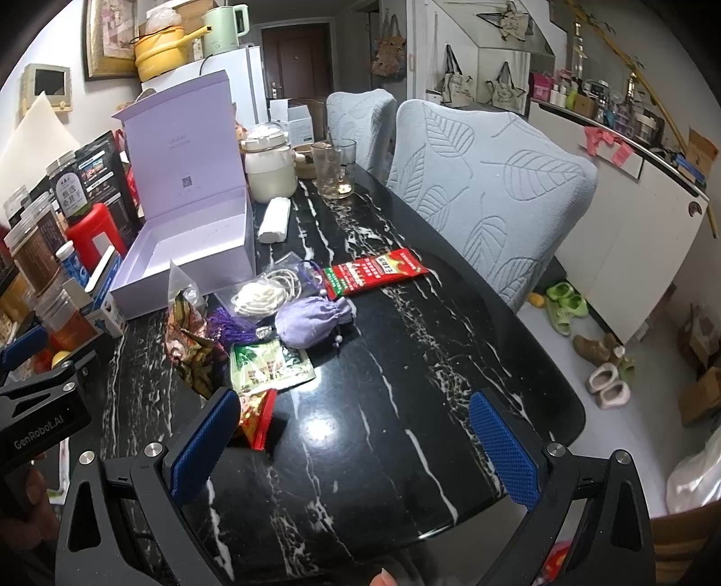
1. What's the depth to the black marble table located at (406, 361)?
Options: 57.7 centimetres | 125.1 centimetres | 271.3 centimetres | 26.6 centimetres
26.6 centimetres
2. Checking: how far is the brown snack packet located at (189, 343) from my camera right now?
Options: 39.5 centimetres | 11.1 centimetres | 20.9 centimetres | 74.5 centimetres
20.9 centimetres
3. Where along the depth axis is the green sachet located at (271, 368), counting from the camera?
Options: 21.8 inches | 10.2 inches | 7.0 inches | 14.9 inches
10.2 inches
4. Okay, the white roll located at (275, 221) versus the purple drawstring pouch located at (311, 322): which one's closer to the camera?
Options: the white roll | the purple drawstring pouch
the purple drawstring pouch
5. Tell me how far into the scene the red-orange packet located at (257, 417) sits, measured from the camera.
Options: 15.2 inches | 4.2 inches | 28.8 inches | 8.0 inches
8.0 inches
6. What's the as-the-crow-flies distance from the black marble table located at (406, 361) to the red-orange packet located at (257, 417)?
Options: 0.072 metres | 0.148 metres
0.148 metres
